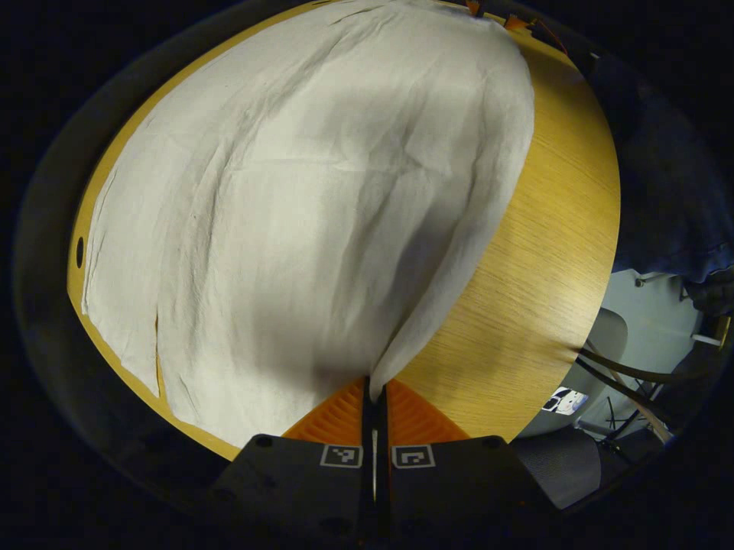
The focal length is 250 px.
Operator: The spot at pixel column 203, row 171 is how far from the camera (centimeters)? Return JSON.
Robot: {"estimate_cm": 13.3}
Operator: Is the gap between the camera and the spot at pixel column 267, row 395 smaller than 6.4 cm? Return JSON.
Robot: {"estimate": false}
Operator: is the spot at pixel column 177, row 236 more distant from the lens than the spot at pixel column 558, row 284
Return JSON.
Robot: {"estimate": true}
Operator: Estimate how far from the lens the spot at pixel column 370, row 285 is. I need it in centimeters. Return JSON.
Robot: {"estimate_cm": 12.7}
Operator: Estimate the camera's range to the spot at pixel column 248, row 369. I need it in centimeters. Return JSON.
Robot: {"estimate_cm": 14.3}
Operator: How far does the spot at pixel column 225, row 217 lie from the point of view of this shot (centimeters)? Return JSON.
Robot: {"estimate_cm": 13.3}
